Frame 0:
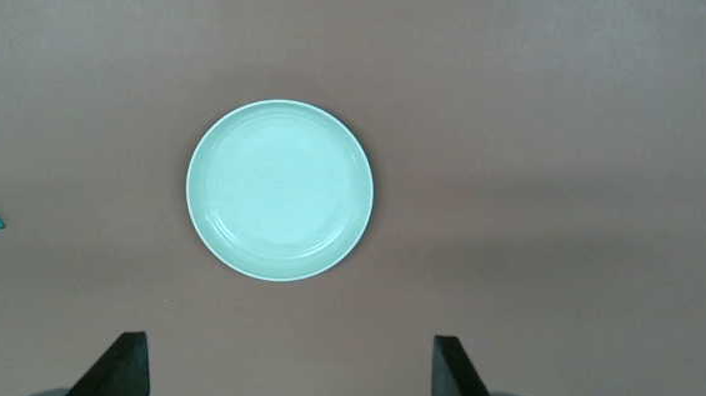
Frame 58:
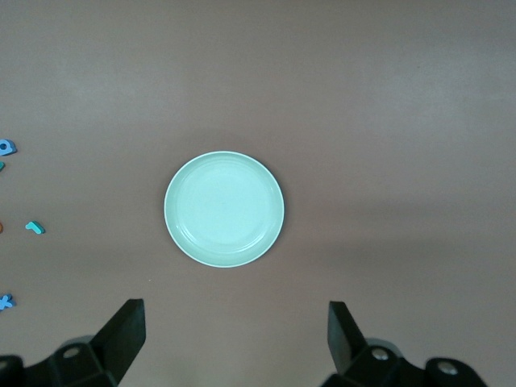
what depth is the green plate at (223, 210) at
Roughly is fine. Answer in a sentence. Along the camera's viewing axis, the green plate at (223, 210) is 537 mm out.
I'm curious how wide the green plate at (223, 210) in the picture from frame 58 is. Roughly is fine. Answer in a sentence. The estimated width of the green plate at (223, 210) in the picture from frame 58 is 200 mm.
